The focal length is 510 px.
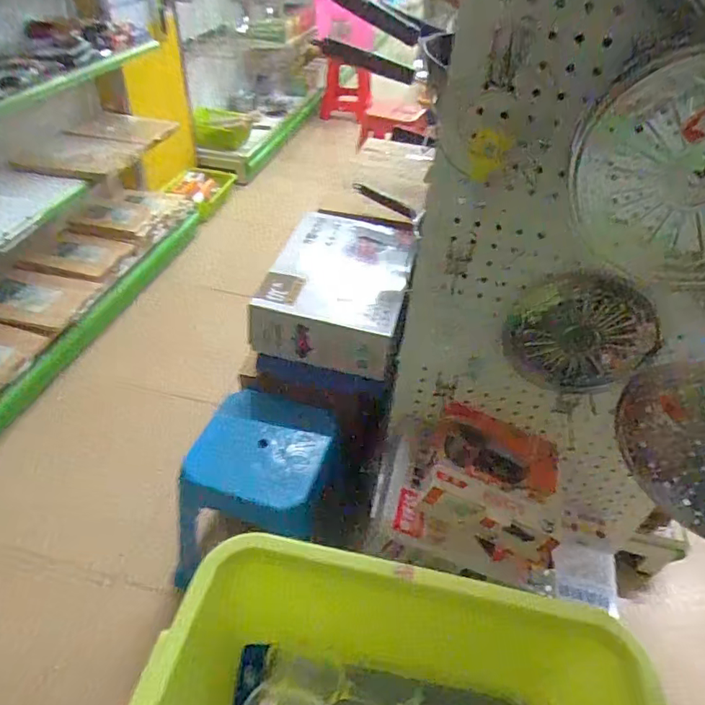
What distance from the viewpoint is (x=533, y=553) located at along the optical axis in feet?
3.188

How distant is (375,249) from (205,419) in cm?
90.1

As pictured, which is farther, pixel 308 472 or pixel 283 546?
pixel 308 472

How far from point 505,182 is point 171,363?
1449 millimetres

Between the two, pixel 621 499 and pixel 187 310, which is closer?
pixel 621 499

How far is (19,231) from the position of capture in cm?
152.9

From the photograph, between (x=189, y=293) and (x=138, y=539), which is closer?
(x=138, y=539)

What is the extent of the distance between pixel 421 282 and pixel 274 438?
1.605 ft

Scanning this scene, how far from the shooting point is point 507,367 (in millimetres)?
989

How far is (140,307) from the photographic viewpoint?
1.913 metres

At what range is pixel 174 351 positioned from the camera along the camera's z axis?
1.927m

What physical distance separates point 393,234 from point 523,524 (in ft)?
2.639

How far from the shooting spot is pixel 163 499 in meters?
1.590

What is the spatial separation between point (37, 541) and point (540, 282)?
1.376m

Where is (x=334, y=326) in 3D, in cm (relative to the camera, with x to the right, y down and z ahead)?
(-3.9, -5.5, 110.2)

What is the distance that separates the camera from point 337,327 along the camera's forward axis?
109.7 cm

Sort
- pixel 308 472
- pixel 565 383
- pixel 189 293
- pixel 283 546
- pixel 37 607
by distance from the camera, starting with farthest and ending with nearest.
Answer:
1. pixel 189 293
2. pixel 37 607
3. pixel 308 472
4. pixel 565 383
5. pixel 283 546

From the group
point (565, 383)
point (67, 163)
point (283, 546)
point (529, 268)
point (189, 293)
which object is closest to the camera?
point (283, 546)

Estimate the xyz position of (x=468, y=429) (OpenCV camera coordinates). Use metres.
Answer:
(0.231, 0.152, 1.020)

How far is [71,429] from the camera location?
1.584 metres

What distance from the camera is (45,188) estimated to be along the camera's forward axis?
1.751 metres

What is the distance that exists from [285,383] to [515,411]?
0.504 m

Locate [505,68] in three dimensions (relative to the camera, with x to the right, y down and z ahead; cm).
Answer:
(19.5, -36.1, 65.4)
